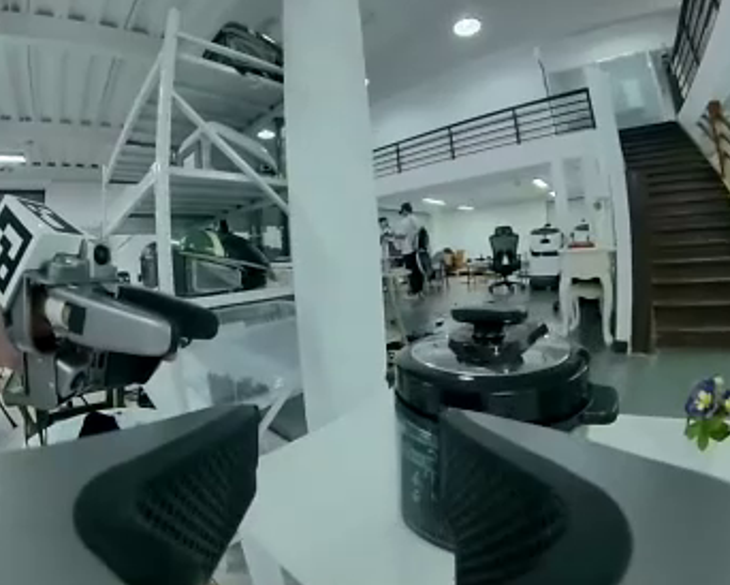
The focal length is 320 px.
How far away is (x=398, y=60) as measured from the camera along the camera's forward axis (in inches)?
239.72

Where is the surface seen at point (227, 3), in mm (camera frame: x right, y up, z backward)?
(-804, 1694, -1367)

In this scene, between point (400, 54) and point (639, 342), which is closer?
point (639, 342)

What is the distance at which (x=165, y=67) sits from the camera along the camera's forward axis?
30.39 inches

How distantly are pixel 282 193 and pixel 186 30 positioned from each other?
180.7 cm

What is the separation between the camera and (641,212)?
1877mm

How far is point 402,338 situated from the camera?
2358 mm

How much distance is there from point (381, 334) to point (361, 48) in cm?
115.8

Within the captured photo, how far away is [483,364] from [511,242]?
5464mm

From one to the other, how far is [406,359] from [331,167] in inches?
33.61

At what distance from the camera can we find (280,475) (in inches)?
21.38

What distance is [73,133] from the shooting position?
2702 millimetres

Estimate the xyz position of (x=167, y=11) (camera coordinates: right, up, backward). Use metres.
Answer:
(-1.350, 1.901, -1.497)

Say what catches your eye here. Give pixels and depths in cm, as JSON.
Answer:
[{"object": "cooker", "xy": [492, 400], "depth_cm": 31.1}]

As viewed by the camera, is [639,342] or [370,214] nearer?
[370,214]

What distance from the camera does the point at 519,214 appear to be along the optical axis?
744.1 centimetres

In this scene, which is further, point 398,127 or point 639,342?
point 398,127

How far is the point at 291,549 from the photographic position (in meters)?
0.379
